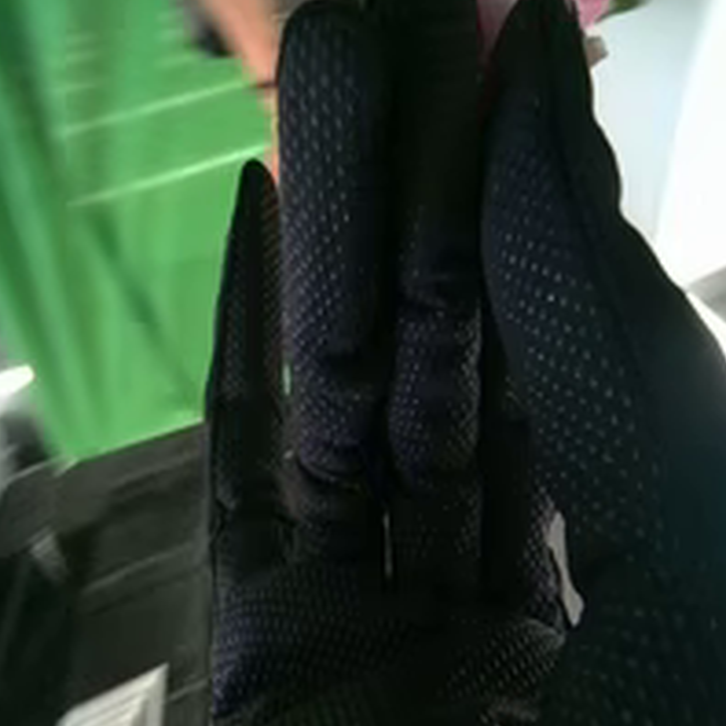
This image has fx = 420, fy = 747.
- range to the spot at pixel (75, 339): 4.8 ft
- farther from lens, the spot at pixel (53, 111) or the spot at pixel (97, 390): The spot at pixel (97, 390)
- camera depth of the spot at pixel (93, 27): 3.7 ft
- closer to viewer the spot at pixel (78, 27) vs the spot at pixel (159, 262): The spot at pixel (78, 27)
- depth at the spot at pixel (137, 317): 4.9 ft
